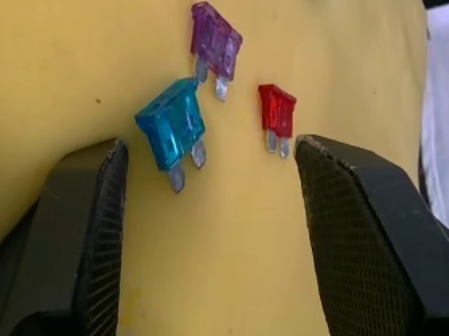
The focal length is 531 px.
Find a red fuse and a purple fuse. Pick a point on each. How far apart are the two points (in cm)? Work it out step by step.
Red fuse: pixel (274, 110), depth: about 15.3 cm
Purple fuse: pixel (215, 42), depth: about 13.1 cm
Offset across the image: about 2.6 cm
Depth offset = 15.3 - 13.1 = 2.2 cm
Straight-line distance = sqrt(offset across the image^2 + depth offset^2) = sqrt(2.6^2 + 2.2^2) = 3.4 cm
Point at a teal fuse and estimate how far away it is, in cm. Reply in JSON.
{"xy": [169, 126], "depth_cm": 10.3}
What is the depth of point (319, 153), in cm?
8.6
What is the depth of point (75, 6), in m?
0.095
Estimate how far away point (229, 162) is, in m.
0.130
